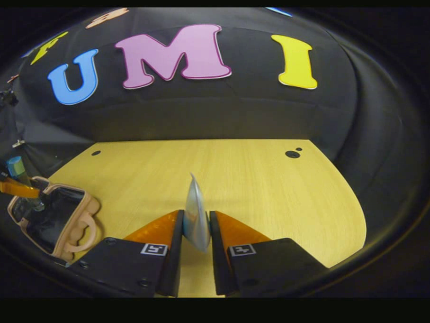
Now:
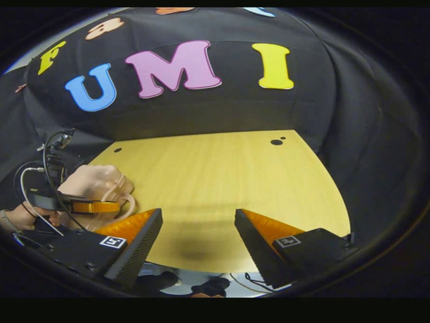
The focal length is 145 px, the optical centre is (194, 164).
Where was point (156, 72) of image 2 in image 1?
[148, 57]
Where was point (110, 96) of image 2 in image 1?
[90, 86]
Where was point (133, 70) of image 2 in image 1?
[122, 56]
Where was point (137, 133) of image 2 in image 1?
[120, 133]
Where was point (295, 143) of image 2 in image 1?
[314, 156]
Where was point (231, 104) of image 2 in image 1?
[241, 101]
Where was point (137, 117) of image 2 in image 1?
[120, 114]
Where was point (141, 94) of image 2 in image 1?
[126, 83]
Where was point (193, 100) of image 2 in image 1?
[193, 94]
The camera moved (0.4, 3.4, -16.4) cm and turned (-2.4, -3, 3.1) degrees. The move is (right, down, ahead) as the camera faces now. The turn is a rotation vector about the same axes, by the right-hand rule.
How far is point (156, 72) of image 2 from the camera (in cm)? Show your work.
In image 1: (148, 57)
Lens distortion: too large to triangulate
Depth ≈ 48.3 cm
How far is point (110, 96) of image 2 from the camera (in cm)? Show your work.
In image 1: (90, 86)
Lens distortion: too large to triangulate
Depth ≈ 57.2 cm
